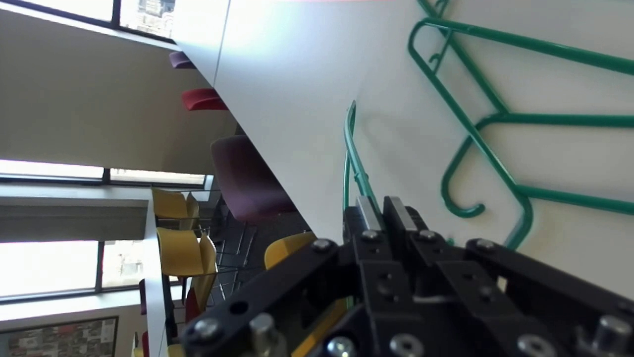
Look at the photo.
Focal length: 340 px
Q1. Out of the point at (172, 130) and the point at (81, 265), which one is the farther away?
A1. point at (81, 265)

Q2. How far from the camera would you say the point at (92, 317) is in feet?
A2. 12.8

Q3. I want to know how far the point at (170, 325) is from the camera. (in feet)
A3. 6.5

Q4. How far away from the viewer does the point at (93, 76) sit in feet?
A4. 9.0

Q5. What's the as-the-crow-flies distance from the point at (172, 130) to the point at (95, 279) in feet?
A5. 7.1

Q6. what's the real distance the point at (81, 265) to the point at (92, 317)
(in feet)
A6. 2.1

